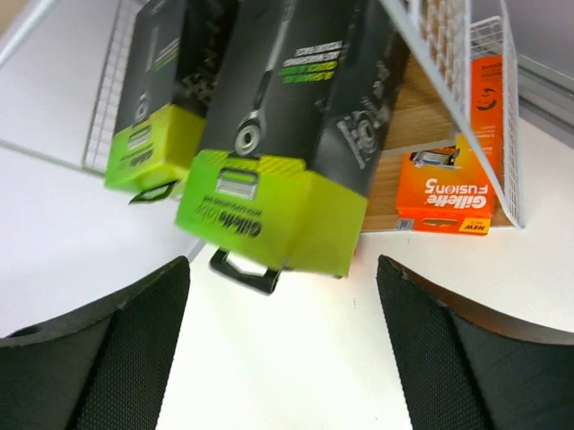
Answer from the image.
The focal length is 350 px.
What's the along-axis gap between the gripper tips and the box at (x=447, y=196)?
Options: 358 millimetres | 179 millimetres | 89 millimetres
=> 179 millimetres
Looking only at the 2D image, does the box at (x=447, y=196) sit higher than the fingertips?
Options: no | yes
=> yes
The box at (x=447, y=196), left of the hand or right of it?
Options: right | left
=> right
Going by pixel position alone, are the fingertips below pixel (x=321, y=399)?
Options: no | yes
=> no
